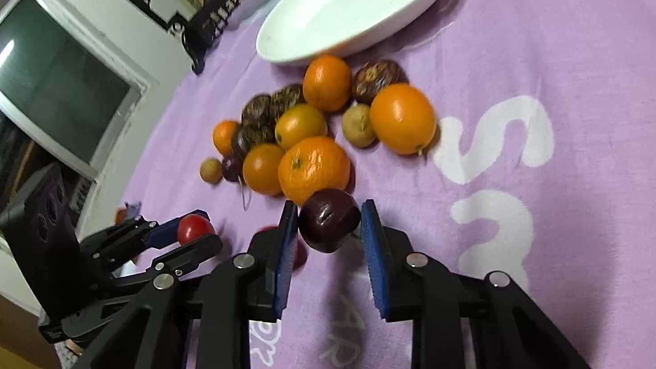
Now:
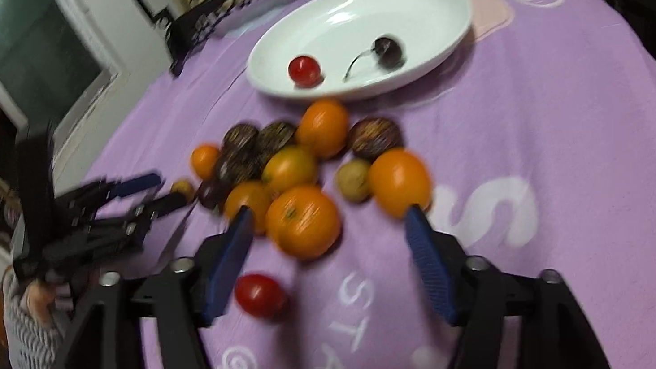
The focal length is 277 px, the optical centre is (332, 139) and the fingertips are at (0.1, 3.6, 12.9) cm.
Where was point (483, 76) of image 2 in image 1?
[481, 5]
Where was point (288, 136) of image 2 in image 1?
[296, 96]
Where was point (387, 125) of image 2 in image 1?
[385, 66]
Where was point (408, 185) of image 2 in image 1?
[406, 117]
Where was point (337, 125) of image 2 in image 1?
[338, 76]
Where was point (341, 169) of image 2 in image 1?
[345, 117]
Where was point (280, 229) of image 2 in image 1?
[290, 181]
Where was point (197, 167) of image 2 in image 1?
[218, 144]
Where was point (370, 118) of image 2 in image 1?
[370, 64]
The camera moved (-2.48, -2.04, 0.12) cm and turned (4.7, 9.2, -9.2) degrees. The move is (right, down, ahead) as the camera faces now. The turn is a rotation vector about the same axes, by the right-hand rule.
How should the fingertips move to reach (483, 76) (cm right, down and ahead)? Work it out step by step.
Match in image 1: (481, 5)
Lens distortion: too large to triangulate
Depth ≈ 20.4 cm
Right of the camera ≈ 12.8 cm
Down from the camera ≈ -5.3 cm
From the fingertips = (right, down, depth) − fingertips = (12.8, -5.3, 20.4) − (0.1, 3.6, 12.9) = (12.7, -8.9, 7.5) cm
Is that point where the fingertips would close? no
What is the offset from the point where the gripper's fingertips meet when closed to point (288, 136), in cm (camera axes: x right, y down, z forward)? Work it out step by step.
Match in image 1: (296, 96)
Lens distortion: small
Without the rotation = (296, 96) rotated by (-4.7, -9.2, 9.2) degrees = (256, 109)
Disparity in x = 256 − 288 = -32 px
Pixels from centre = 256 − 332 = -76 px
Depth = (focal length × move right − pixels from centre × move ahead) ÷ disparity = (277 × (-2.48) − (-76) × 0.12) ÷ (-32) = (-686.96 − (-9.12)) ÷ (-32) = -677.84 ÷ (-32) = 21.2 cm
Right of the camera = (x − centre x) × depth ÷ focal length = (288 − 332) × 21.2 ÷ 277 = -3.4 cm
Down from the camera = (y − centre y) × depth ÷ focal length = (136 − 139) × 21.2 ÷ 277 = -0.2 cm
From the fingertips = (right, down, depth) − fingertips = (-3.4, -0.2, 21.2) − (0.1, 3.6, 12.9) = (-3.5, -3.8, 8.3) cm
Is that point where the fingertips would close? no
